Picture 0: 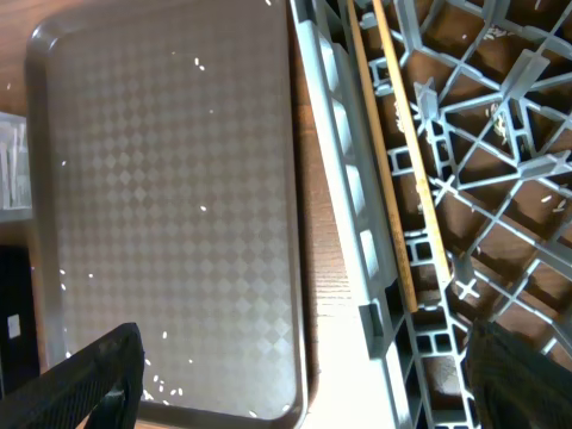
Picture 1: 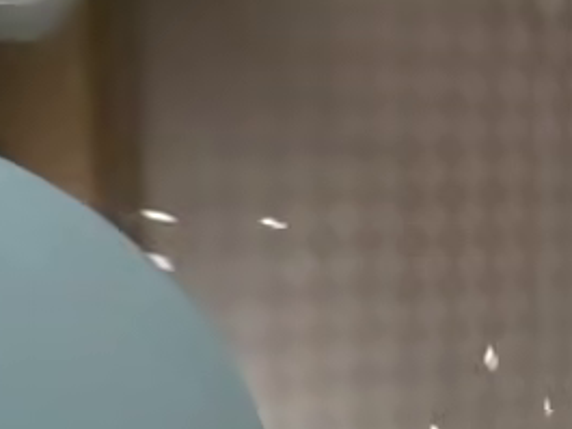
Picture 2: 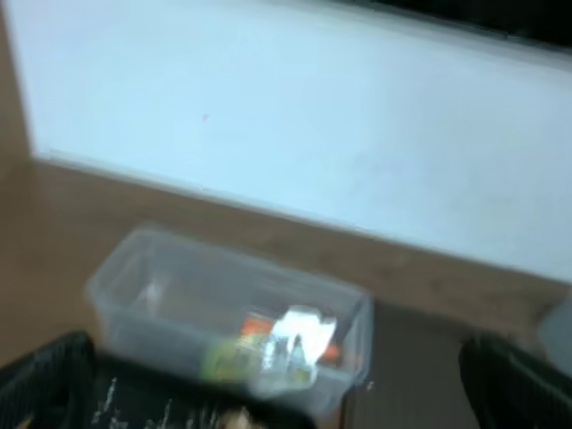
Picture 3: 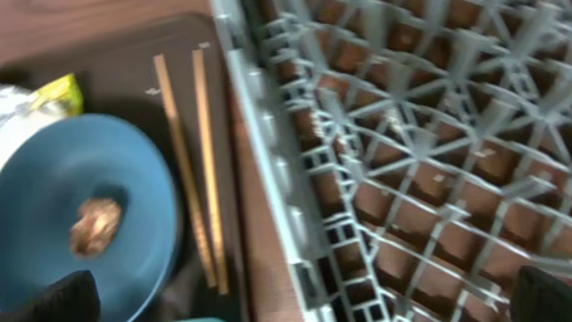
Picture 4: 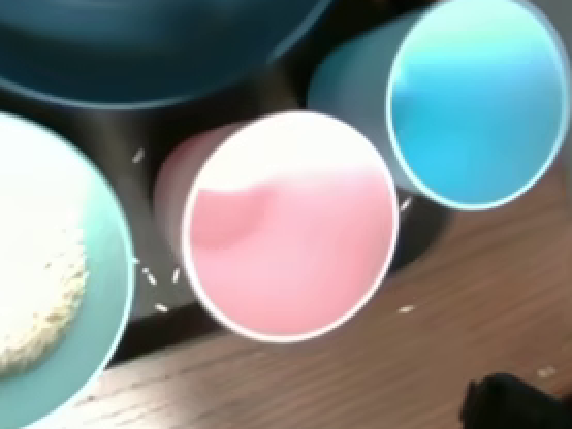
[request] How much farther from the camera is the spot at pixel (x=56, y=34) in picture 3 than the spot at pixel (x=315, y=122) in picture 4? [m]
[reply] 0.256 meters
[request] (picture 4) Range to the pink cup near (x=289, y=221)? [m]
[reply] Approx. 0.273 meters
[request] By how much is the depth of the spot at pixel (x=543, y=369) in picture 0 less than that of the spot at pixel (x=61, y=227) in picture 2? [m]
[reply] 0.555 meters
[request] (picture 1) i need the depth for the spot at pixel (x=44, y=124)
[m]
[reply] Approx. 0.232 meters
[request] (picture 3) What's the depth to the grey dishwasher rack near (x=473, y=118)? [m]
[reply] Approx. 0.328 meters
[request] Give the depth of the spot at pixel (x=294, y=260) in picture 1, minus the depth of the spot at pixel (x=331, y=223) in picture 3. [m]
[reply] -0.083 meters
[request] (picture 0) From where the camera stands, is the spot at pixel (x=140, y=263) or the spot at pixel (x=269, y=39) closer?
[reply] The spot at pixel (x=269, y=39)
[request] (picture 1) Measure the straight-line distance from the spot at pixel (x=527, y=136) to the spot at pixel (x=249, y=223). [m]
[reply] Approx. 0.121 meters
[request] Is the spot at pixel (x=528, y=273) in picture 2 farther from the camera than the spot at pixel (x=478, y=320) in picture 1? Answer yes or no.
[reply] Yes
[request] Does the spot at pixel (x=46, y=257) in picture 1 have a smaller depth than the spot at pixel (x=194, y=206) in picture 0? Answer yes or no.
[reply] Yes
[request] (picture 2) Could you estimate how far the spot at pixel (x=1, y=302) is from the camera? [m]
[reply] Approx. 0.495 meters
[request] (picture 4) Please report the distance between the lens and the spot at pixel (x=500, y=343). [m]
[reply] Approx. 0.384 meters
